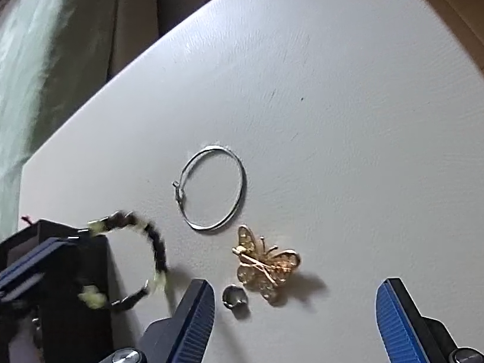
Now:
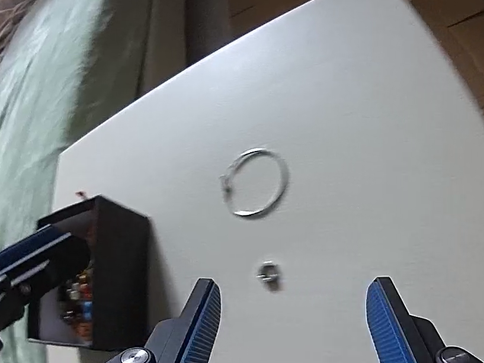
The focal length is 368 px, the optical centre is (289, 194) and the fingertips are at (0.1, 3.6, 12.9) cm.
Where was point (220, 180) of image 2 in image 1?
[174, 188]
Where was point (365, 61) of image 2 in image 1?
[335, 25]
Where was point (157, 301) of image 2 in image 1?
[120, 329]
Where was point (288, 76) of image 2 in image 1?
[244, 52]
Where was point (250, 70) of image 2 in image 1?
[201, 51]
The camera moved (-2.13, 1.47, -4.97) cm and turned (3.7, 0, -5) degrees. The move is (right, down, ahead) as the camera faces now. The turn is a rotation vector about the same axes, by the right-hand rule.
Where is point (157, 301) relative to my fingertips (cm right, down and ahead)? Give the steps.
In image 1: (120, 329)
Lens distortion: too large to triangulate
Estimated depth ≈ 26.2 cm
Right of the camera ≈ -10.2 cm
Down from the camera ≈ 8.2 cm
Offset = (right, down, depth) - fingertips = (-10.2, 8.2, 26.2) - (0.1, 3.6, 12.9) = (-10.3, 4.6, 13.3) cm
Between the fingers? no
